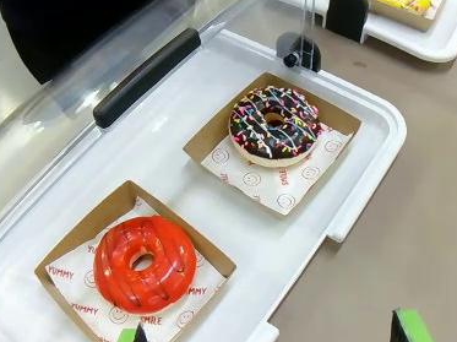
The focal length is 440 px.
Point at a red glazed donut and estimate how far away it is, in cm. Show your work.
Location: (143, 291)
Edge pixels: (98, 287), (190, 241)
Size in pixels = √((190 - 98)² + (287 - 241)²) = 103 px
True size ≈ 9.2 cm
Depth = focal length × true size / size in pixels = 440 × 9.2 / 103 = 39.3 cm
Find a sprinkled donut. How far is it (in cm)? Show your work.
Location: (275, 124)
Edge pixels: (243, 98), (305, 155)
Size in pixels = √((305 - 243)² + (155 - 98)²) = 84 px
True size ≈ 9.0 cm
Depth = focal length × true size / size in pixels = 440 × 9.0 / 84 = 47.1 cm
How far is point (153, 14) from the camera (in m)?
0.324
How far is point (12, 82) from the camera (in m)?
1.799
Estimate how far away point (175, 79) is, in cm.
53.1
